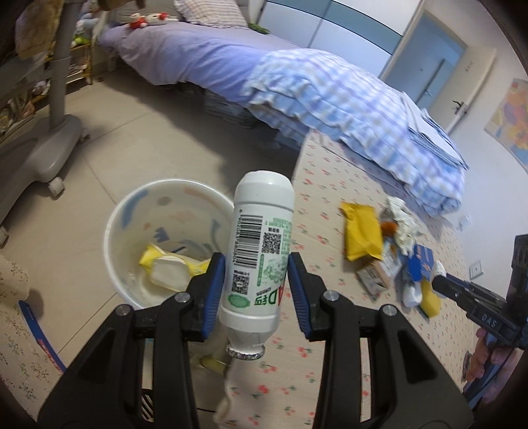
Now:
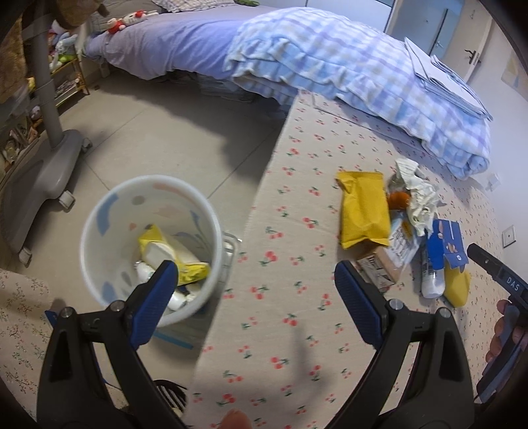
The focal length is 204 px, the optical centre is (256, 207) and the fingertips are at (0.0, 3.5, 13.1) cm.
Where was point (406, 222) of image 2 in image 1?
[393, 245]
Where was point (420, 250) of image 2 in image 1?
[402, 269]
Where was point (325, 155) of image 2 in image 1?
[331, 188]
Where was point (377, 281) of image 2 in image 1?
[372, 288]
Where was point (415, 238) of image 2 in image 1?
[399, 258]
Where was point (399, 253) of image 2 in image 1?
[389, 267]
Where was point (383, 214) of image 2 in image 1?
[378, 237]
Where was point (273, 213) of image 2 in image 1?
[296, 229]
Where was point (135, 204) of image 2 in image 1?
[158, 204]
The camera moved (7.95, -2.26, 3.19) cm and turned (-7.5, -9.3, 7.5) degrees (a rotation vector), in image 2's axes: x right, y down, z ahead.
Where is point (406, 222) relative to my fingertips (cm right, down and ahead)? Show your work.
In image 1: (393, 245)
Lens distortion: too large to triangulate
Depth ≈ 20.4 cm
Right of the camera ≈ 18.9 cm
Down from the camera ≈ 1.9 cm
From the fingertips = (right, down, depth) - fingertips = (18.9, 1.9, 20.4) - (0.0, 3.5, 13.1) = (18.9, -1.6, 7.3) cm
Between the fingers? no
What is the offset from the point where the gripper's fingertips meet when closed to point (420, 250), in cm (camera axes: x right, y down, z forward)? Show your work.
In image 1: (402, 269)
Lens distortion: too large to triangulate
Depth ≈ 21.3 cm
Right of the camera ≈ 23.3 cm
Down from the camera ≈ 6.1 cm
From the fingertips = (right, down, depth) - fingertips = (23.3, 6.1, 21.3) - (0.0, 3.5, 13.1) = (23.3, 2.6, 8.2) cm
Between the fingers? no
